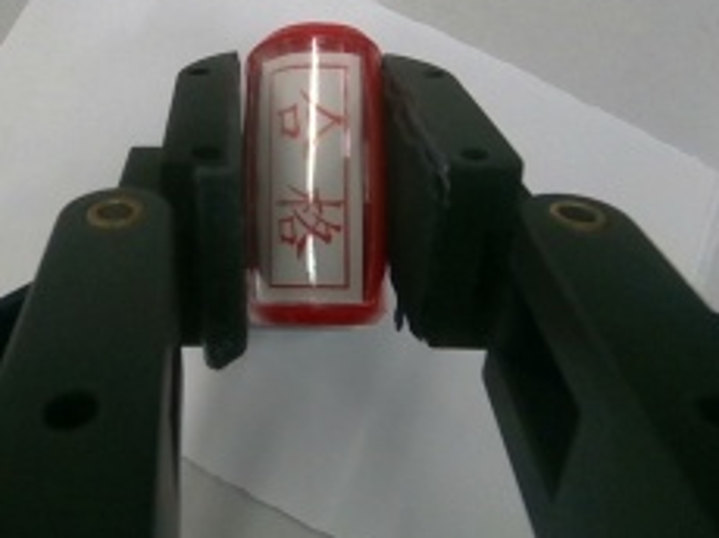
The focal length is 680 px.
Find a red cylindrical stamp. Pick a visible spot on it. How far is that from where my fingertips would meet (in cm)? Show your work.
Where the fingertips would meet: pixel (292, 149), depth ~ 10.8 cm
Red cylindrical stamp: pixel (314, 64), depth ~ 10.6 cm
Forward = object depth - fingertip depth = 10.6 - 10.8 = -0.2 cm
Right of the fingertips ~ 0.3 cm
Down from the fingertips ~ -1.3 cm
Distance = sqrt(forward**2 + right**2 + down**2) = sqrt((-0.2)**2 + 0.3**2 + (-1.3)**2) = 1.3 cm
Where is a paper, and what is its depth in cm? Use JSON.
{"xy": [342, 423], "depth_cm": 13.3}
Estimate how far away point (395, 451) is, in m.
0.133
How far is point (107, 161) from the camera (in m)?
0.140
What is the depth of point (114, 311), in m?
0.064
